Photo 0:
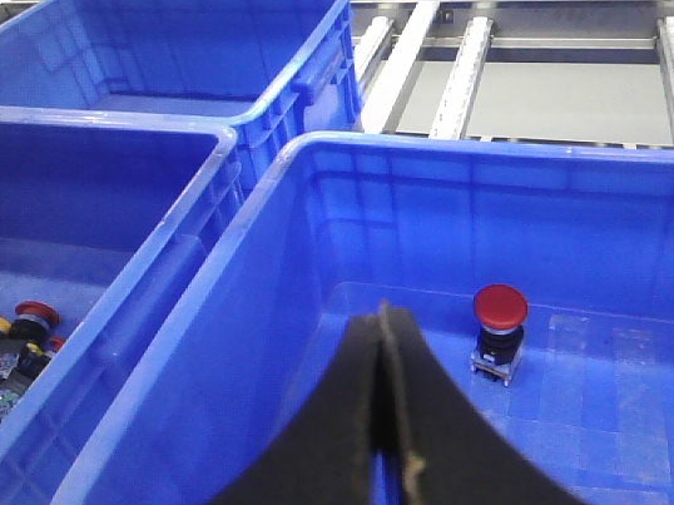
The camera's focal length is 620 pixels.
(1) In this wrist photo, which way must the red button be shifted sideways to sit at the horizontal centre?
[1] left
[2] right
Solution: 1
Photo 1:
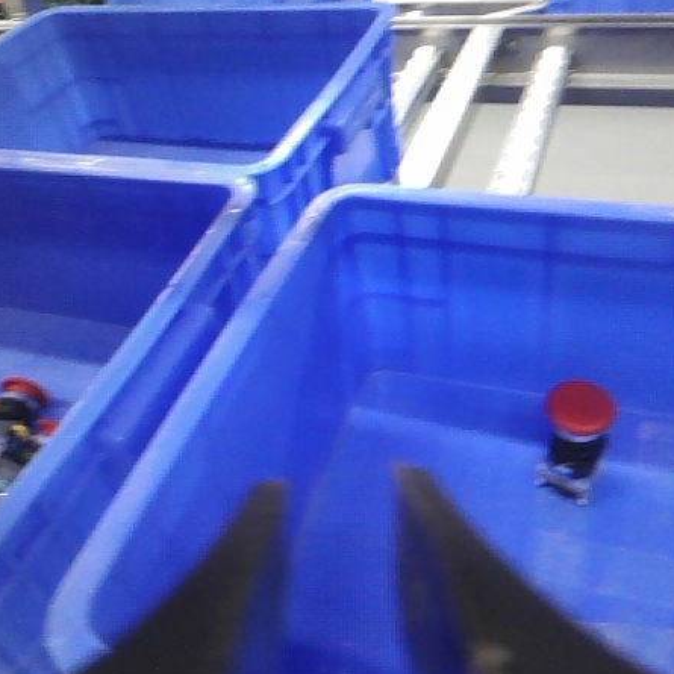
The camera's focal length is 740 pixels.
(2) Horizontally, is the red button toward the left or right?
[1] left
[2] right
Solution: 2
